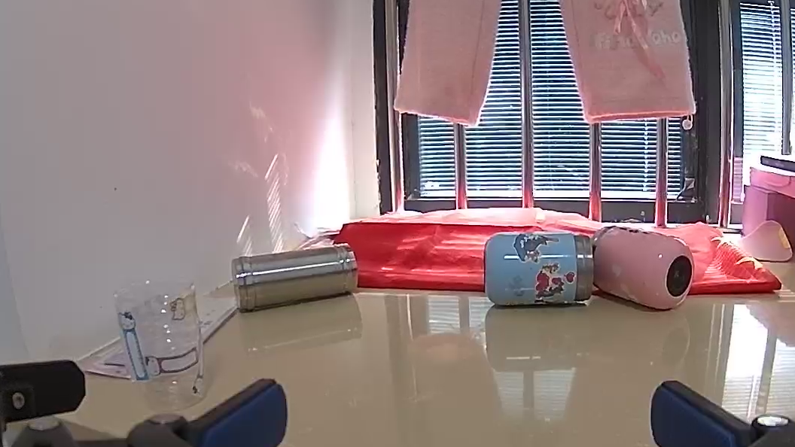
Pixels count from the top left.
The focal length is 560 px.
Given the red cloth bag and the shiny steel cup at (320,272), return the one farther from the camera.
The red cloth bag
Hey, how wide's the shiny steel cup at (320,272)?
6 cm
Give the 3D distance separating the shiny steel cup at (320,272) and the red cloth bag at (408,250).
18 cm
